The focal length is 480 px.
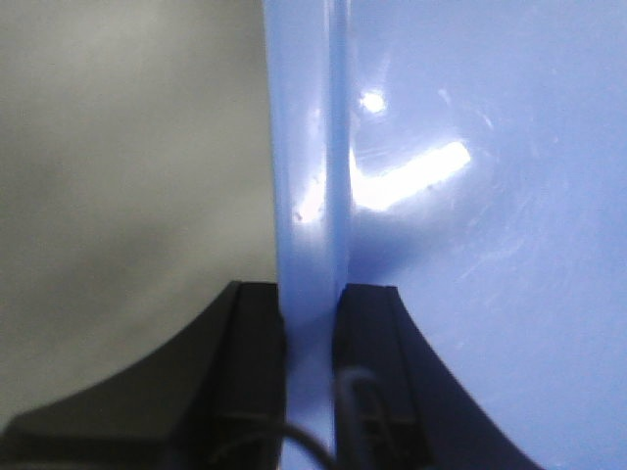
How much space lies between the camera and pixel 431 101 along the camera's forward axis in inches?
5.34

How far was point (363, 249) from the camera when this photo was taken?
14.8 cm

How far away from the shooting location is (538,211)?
14.3 centimetres

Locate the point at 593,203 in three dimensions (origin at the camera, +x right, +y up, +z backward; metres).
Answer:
(0.085, 0.003, -0.143)

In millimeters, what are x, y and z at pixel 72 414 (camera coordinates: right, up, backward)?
(-28, -25, -60)

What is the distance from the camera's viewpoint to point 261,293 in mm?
106

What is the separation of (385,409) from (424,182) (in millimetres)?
83

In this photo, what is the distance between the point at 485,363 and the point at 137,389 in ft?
0.402

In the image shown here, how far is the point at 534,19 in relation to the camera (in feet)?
0.429

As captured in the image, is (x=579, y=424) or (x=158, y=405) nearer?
(x=158, y=405)

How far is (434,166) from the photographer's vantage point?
141 millimetres

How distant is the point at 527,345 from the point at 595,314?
0.022 m

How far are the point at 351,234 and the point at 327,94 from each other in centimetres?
5.9

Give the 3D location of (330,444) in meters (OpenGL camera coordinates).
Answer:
(0.008, -0.061, -0.130)

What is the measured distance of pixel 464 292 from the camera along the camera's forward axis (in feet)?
0.494

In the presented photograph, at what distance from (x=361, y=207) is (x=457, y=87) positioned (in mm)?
42

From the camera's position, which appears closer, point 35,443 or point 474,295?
point 35,443

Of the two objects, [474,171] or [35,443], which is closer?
[35,443]

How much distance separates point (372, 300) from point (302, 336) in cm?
1.7

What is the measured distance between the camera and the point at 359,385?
0.254ft

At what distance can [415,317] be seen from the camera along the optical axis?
0.153 meters
